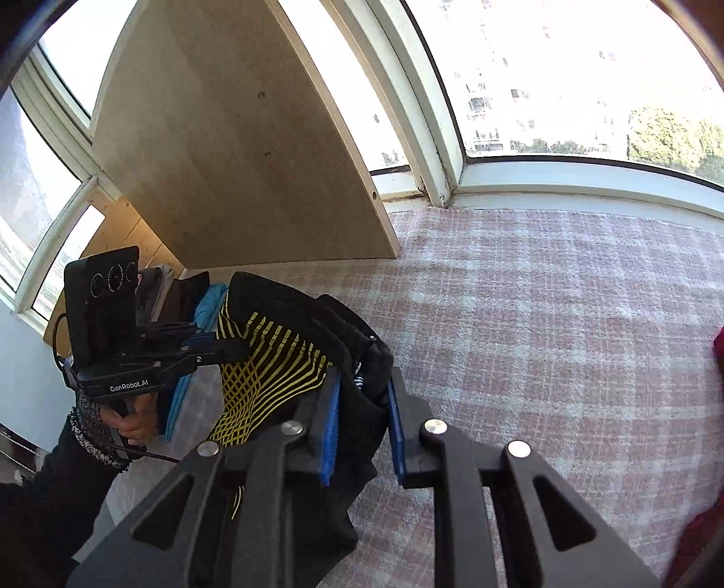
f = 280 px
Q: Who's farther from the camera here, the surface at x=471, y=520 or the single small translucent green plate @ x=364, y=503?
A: I don't see any single small translucent green plate in this image.
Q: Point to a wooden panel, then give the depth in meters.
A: x=235, y=158, 0.199 meters
